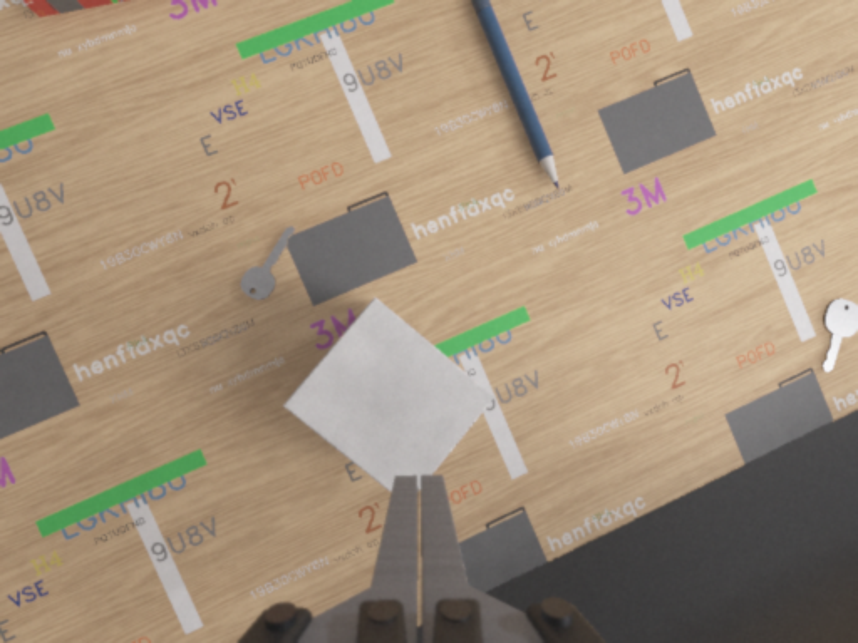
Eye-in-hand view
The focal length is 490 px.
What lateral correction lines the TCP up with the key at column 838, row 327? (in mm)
right 300 mm
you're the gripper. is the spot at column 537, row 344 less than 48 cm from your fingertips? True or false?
true
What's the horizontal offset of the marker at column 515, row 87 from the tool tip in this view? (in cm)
right 6 cm
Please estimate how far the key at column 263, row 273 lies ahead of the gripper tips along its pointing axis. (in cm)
19 cm
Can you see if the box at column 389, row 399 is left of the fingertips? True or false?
true
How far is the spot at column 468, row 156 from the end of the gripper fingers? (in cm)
25 cm
